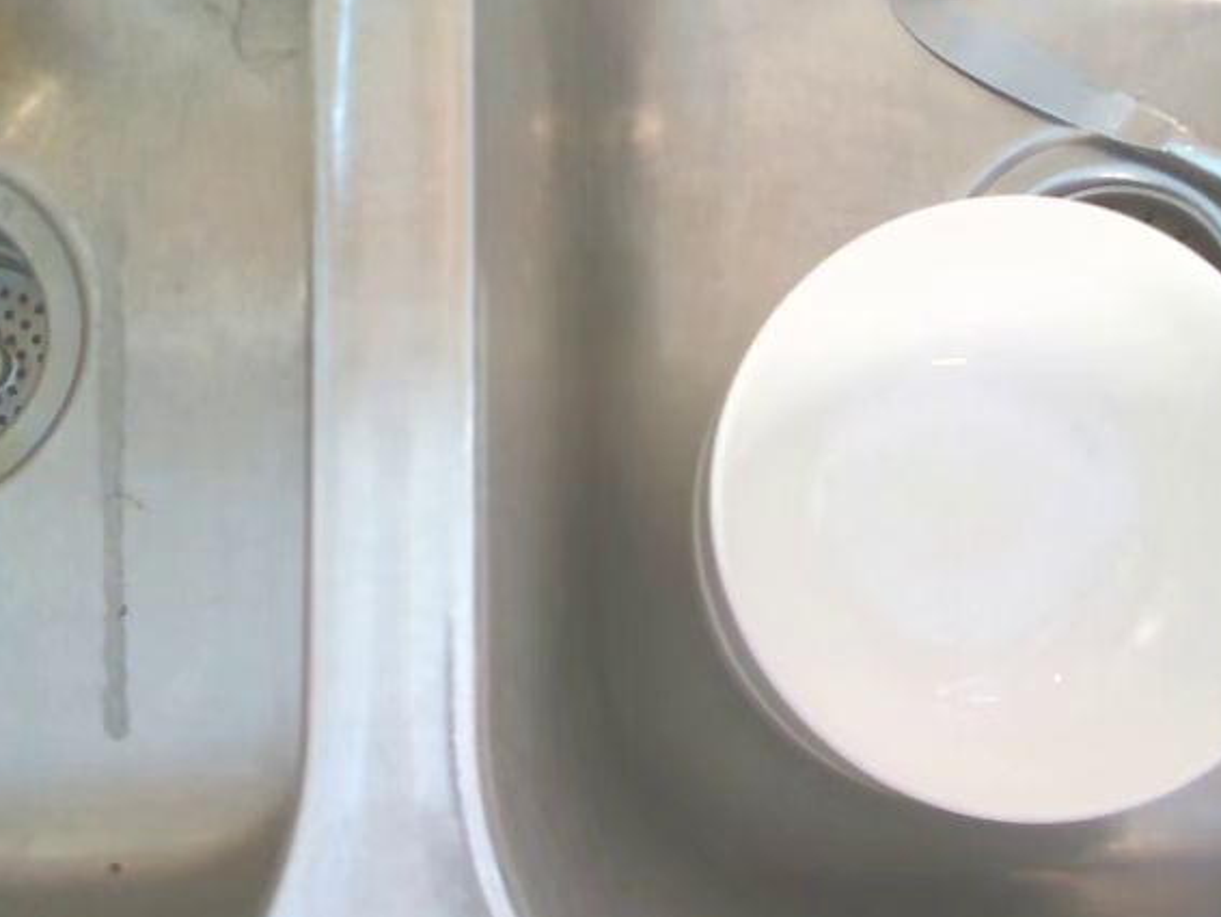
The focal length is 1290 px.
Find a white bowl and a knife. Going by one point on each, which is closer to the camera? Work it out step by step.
White bowl: pixel (1017, 559), depth ≈ 35.2 cm
Knife: pixel (1023, 72), depth ≈ 44.4 cm
Comparison: 35.2 < 44.4
Answer: white bowl
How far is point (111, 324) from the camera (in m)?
0.434
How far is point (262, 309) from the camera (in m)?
0.435
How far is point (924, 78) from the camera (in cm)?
44.4
